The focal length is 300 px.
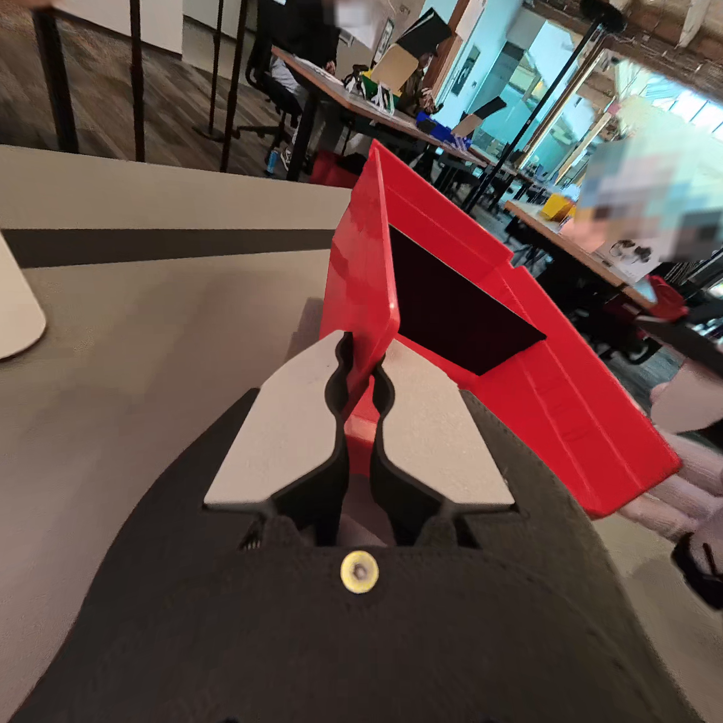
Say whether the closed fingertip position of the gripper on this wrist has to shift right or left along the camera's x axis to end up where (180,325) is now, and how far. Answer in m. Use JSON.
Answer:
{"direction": "left", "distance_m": 0.144}

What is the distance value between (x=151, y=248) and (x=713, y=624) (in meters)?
0.610

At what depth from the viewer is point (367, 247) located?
0.530 feet

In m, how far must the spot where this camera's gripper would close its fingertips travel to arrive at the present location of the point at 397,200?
0.225

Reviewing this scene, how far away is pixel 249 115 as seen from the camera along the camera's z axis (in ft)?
10.615

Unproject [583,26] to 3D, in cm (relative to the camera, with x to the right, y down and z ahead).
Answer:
(355.9, -537.0, 486.4)

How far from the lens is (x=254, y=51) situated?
88.86 inches

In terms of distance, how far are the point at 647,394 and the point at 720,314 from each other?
128.8 centimetres

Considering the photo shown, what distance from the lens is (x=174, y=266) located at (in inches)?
11.03

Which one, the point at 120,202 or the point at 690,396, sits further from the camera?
the point at 120,202

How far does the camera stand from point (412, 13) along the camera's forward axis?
195.74 inches

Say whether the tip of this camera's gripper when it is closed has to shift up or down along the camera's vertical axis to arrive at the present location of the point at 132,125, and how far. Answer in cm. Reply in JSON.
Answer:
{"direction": "up", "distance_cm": 152.6}

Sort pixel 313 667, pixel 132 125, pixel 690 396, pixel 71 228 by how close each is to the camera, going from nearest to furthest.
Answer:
pixel 313 667 < pixel 690 396 < pixel 71 228 < pixel 132 125

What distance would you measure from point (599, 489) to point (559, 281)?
1.539 m

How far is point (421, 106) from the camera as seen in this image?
2919mm

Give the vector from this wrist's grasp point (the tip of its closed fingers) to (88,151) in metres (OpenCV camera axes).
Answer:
(-1.434, -1.089, 1.450)

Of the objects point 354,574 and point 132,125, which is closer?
point 354,574

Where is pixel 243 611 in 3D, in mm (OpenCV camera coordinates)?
(-17, 37, 45)

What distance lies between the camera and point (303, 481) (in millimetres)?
67

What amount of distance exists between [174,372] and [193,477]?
174 millimetres

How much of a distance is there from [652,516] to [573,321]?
261.1 cm

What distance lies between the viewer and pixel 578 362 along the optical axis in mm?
251

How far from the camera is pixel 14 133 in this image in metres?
1.436

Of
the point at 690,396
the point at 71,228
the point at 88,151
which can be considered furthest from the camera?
the point at 88,151

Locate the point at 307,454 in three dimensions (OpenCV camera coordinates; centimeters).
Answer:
(-1.3, 2.2, 7.3)

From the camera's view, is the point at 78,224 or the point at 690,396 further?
the point at 78,224

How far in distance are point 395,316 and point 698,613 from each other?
41.0 cm
